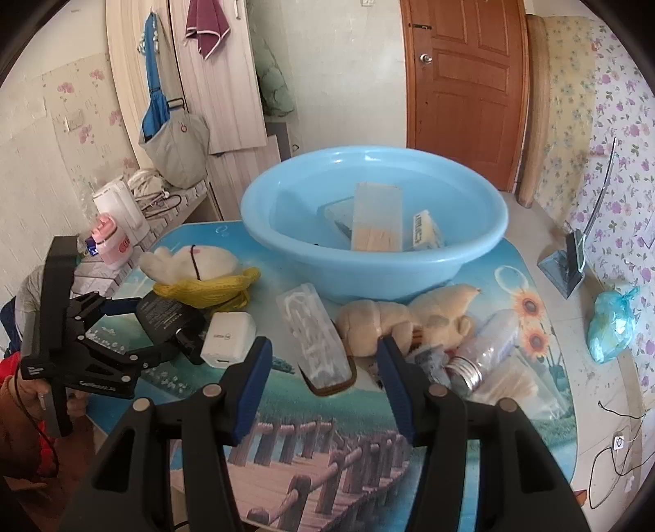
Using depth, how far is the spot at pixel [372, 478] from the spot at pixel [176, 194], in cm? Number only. 105.6
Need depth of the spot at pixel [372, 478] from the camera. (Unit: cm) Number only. 12.5
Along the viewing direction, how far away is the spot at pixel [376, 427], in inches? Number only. 6.0
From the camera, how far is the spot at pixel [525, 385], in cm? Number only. 13.5
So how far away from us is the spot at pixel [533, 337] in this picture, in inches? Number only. 7.0
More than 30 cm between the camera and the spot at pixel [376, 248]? No
